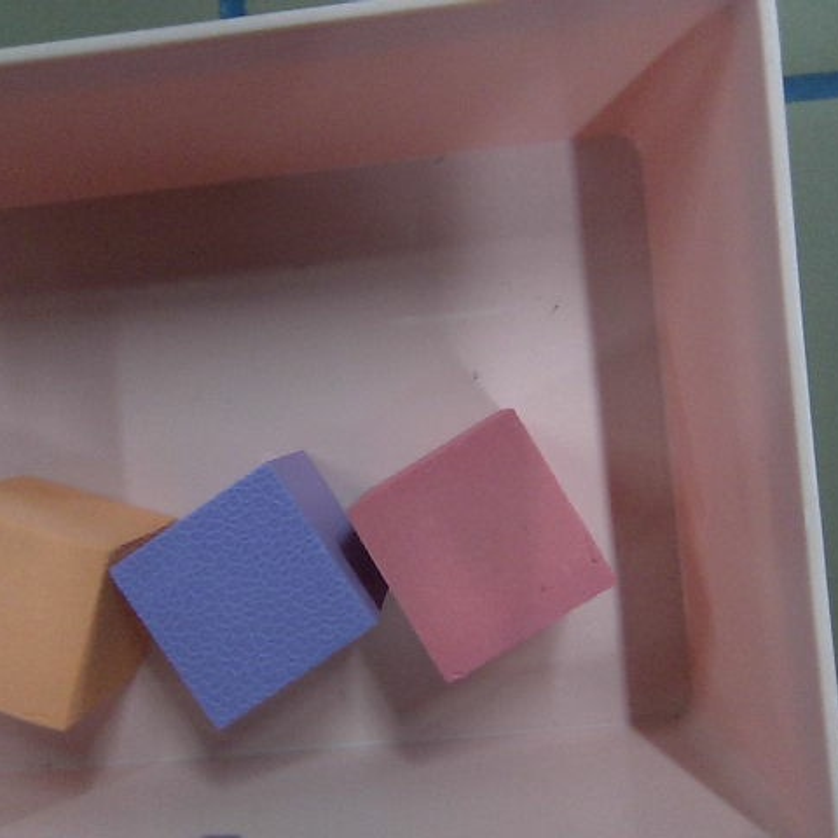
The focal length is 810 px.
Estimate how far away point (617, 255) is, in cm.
30.6
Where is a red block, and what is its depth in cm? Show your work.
Location: (484, 547)
Edges: (425, 457), (533, 634)
Apparent size = √((533 - 425)² + (634 - 457)²) = 207 px
True size ≈ 6.5 cm
Distance from the camera = focal length × true size / apparent size = 810 × 6.5 / 207 = 25.4 cm
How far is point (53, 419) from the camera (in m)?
0.317
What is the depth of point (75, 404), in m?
0.317
